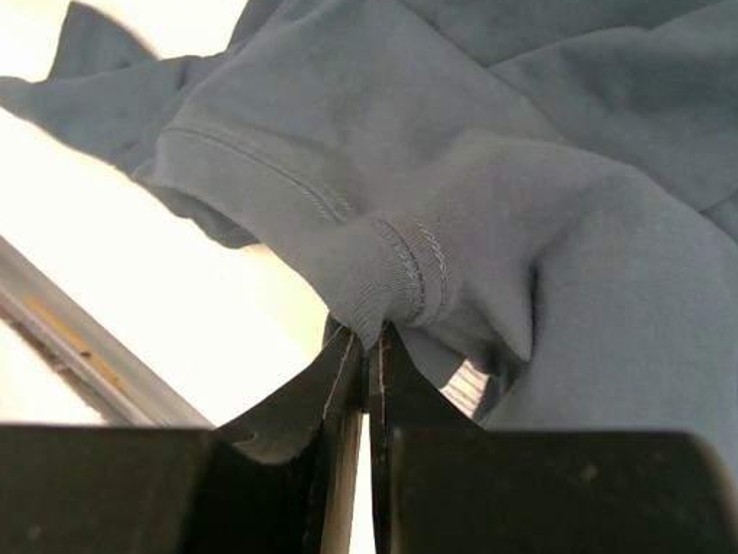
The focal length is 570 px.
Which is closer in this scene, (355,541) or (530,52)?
(355,541)

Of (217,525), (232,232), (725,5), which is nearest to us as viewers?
(217,525)

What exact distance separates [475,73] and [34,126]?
279mm

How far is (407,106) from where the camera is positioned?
9.68 inches

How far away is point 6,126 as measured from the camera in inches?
14.37

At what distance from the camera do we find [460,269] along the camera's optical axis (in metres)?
0.163

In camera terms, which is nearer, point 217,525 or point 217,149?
point 217,525

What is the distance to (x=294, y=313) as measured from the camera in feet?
1.003

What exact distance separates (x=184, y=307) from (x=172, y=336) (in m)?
0.018

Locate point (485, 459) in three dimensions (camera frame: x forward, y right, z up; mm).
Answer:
(34, 7, -11)

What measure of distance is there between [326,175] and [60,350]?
0.240 metres

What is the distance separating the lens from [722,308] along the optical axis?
185mm

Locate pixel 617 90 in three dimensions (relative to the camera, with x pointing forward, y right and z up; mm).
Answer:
(232, 105, 79)

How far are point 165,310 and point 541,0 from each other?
0.253 meters

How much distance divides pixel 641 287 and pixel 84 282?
0.310 m

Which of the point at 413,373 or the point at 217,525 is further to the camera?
the point at 413,373

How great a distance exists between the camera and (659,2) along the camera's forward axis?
22.0 cm

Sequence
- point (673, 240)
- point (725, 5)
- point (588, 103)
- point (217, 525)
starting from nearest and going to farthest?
point (217, 525) < point (673, 240) < point (725, 5) < point (588, 103)

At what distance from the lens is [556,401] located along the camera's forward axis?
0.176 m

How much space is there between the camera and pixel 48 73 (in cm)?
35.1

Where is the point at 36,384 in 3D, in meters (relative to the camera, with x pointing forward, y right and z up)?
(0.358, -0.205, -0.066)

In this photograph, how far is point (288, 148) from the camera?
226 mm

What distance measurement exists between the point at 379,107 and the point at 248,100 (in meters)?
0.056
